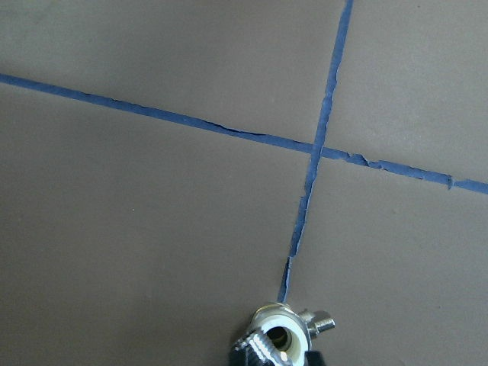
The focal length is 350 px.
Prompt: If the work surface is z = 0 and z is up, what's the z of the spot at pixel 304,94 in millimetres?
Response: Its height is 0mm.

